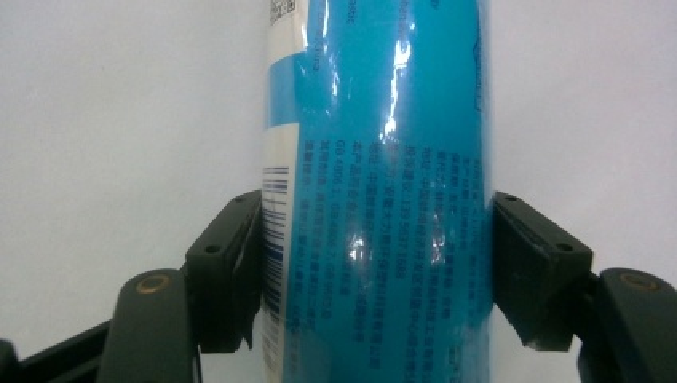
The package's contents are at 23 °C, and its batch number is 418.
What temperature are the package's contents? The package's contents are at 23 °C.
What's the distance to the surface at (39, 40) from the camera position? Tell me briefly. I'd estimate 109 millimetres.
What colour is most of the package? Blue
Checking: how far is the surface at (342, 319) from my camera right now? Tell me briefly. Around 61 millimetres.
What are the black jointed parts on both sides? They are the fingers of a gripper.
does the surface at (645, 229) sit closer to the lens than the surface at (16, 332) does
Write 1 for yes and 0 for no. 0
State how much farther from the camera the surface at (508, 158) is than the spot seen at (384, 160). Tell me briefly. Around 78 millimetres deeper.
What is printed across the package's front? It has lines of small, dark Chinese characters.
